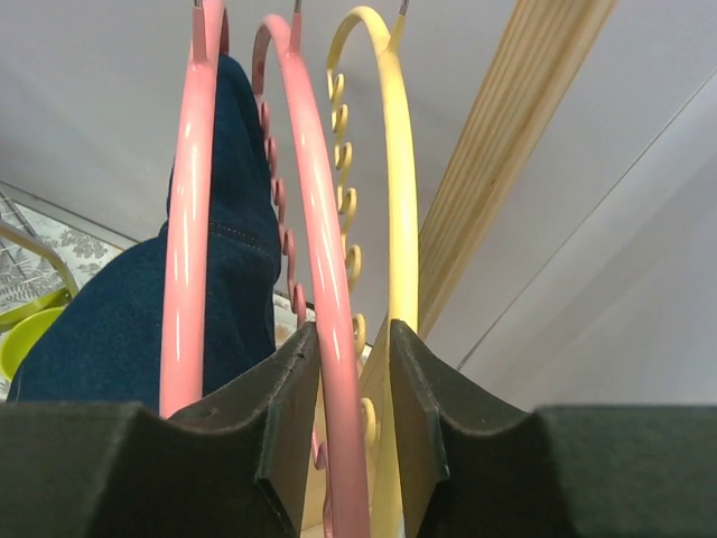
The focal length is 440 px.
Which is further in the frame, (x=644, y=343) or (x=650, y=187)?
(x=650, y=187)

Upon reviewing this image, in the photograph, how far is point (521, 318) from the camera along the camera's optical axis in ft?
1.584

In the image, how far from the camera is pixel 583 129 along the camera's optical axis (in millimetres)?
386

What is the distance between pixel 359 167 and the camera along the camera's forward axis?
51.4 cm

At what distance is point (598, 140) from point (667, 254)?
16.3 centimetres

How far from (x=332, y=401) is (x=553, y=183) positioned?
1.238ft

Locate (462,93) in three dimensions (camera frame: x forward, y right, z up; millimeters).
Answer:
(423, 100, 174)

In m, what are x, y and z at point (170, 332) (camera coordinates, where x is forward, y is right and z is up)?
(0.127, -0.055, -0.017)

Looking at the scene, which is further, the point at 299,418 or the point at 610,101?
the point at 610,101

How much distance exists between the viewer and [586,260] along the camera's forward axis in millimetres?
380

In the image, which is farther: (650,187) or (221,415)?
(650,187)

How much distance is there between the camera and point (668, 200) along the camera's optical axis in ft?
0.955

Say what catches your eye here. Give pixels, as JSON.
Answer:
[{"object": "hangers", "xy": [325, 291]}]

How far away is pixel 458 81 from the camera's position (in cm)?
41.7

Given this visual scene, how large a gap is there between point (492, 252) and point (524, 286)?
0.057 meters

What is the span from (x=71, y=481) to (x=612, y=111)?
439 millimetres

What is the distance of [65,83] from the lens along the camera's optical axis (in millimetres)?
570

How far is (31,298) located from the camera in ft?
2.012
